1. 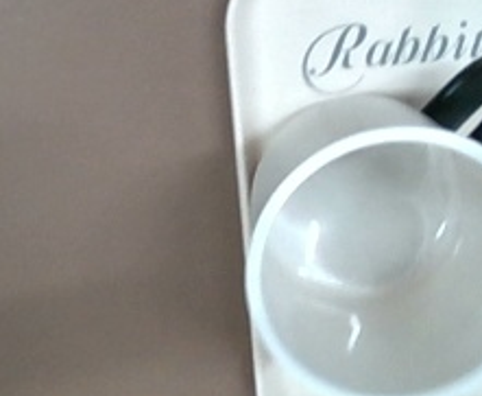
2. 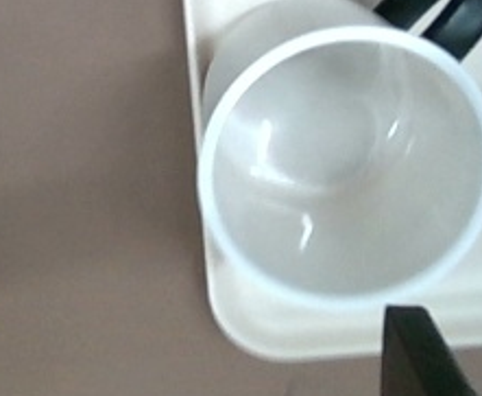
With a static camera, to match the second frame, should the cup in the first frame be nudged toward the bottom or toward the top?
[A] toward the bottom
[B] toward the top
[B]

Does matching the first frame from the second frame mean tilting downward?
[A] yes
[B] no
[B]

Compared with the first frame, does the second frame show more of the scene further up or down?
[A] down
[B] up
[A]

